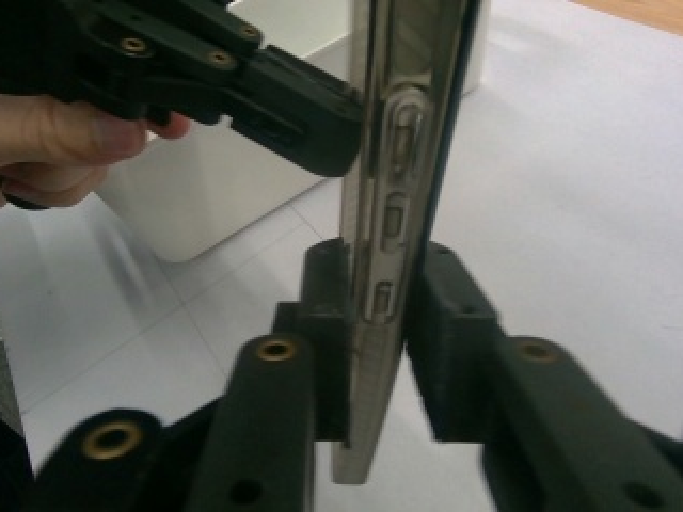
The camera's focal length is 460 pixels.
Input: What is the distance between the camera and the spot at pixel <297, 178>?
Output: about 11.7 inches
Input: Now find how far the spot at pixel <319, 56> is from the white bin @ <203, 201>.
Output: about 4.0 inches
Input: need distance the spot at pixel <372, 404> to the spot at pixel <297, 178>
Output: about 8.3 inches
